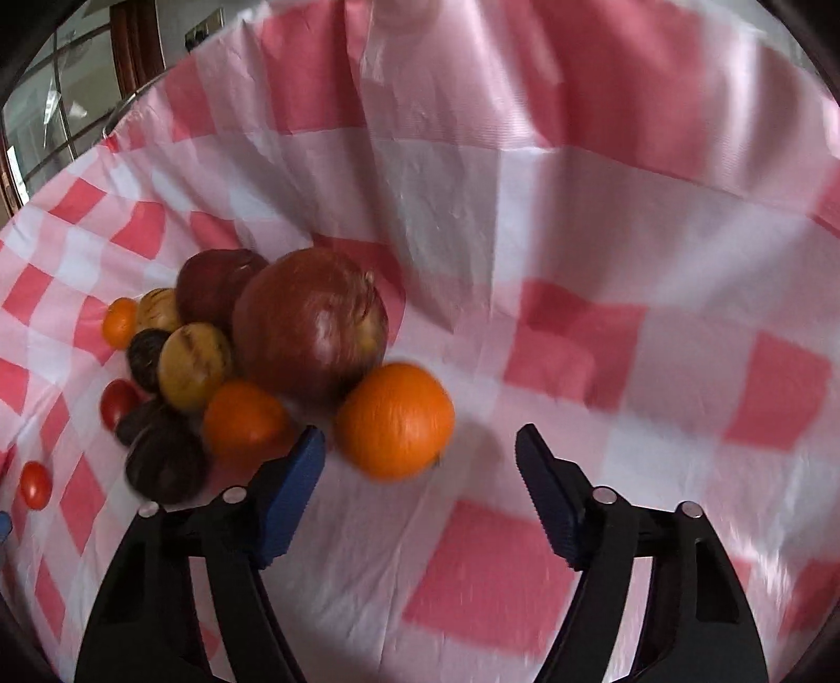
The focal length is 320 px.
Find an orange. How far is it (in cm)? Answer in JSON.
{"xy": [395, 423], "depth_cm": 9.7}
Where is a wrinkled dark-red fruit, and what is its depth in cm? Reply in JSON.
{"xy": [310, 321], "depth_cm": 10.2}
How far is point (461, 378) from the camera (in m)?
0.151
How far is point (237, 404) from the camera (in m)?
0.106
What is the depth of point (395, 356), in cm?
16.1
